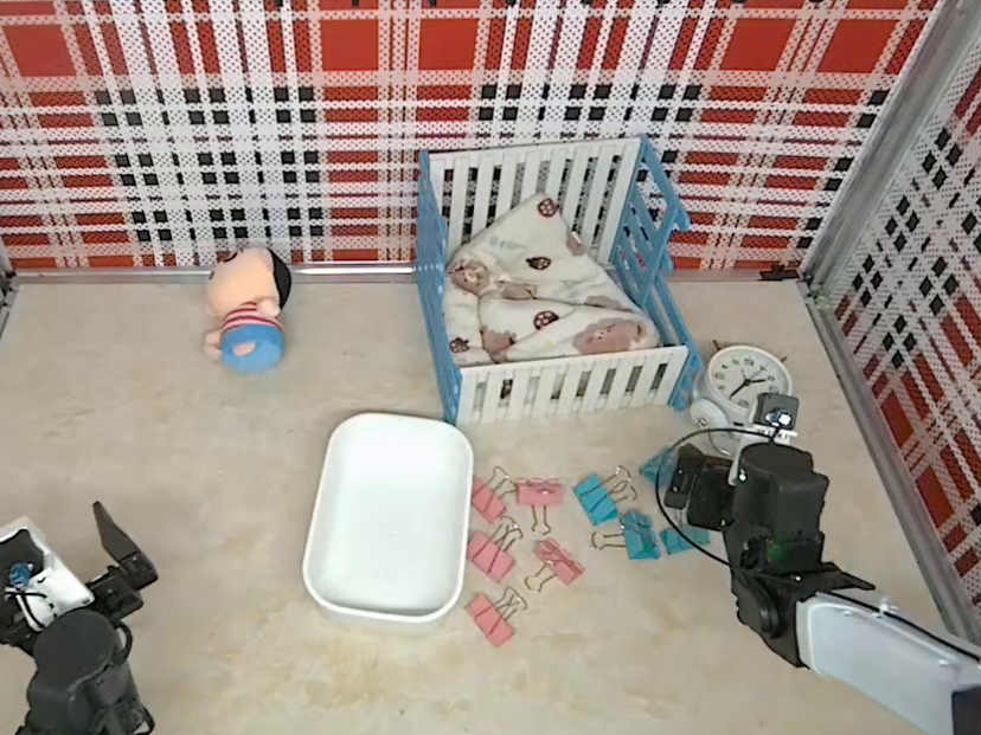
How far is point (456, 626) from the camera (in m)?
0.906
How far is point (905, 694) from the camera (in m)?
0.536
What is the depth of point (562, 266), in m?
1.178
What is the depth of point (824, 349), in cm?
115.4
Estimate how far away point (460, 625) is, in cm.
90.9
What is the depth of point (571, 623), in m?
0.925
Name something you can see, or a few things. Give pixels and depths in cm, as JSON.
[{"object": "patterned baby blanket", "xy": [524, 289], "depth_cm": 119.2}]
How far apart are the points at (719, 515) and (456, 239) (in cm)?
52.2
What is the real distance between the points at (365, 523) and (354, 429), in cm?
10.7
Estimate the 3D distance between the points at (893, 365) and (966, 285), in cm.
15.7
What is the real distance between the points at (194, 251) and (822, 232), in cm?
90.0
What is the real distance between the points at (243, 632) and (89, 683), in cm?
31.1
